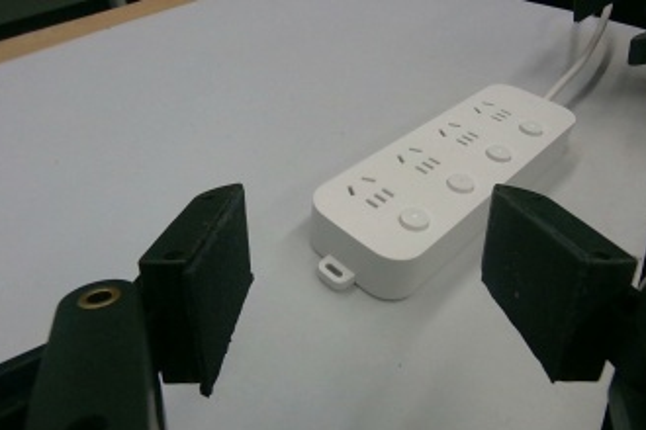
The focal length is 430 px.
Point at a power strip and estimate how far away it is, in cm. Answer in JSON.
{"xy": [400, 210], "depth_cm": 22.0}
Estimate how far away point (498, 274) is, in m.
0.103
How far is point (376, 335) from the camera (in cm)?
20.3
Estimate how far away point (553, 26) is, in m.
0.502
